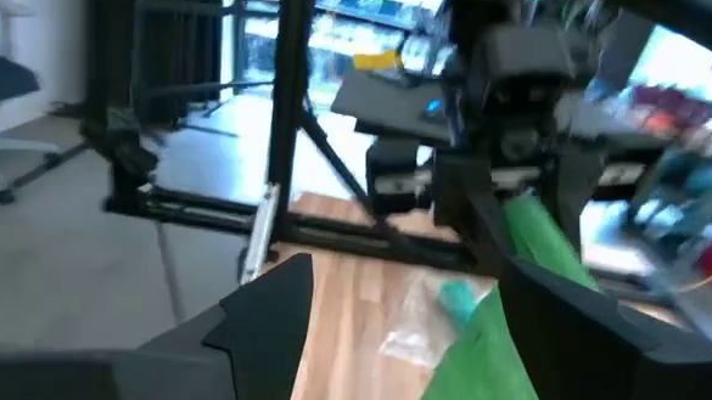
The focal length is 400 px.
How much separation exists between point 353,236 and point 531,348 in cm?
60.9

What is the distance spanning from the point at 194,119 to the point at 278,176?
8.170ft

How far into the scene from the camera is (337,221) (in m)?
0.72

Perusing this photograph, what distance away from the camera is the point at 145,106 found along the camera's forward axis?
2451 millimetres

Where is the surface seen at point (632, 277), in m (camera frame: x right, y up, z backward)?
(0.531, -0.150, -0.731)

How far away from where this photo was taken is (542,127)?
23.1cm

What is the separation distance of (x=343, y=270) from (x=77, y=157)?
2196mm

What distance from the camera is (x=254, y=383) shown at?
0.224ft

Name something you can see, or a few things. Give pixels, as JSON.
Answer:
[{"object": "strip", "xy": [493, 345]}]

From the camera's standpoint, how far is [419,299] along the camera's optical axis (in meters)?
0.60

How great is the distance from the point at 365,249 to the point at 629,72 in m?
3.35

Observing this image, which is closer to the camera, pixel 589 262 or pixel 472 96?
pixel 472 96

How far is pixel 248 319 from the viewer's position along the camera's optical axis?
0.07 metres

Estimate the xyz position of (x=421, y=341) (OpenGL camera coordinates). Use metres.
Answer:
(0.090, -0.192, -0.532)

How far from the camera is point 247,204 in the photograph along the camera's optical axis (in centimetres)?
69.2

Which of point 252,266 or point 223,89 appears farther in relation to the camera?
point 223,89

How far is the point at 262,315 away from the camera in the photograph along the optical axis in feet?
0.23

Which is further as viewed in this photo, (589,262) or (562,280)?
(589,262)
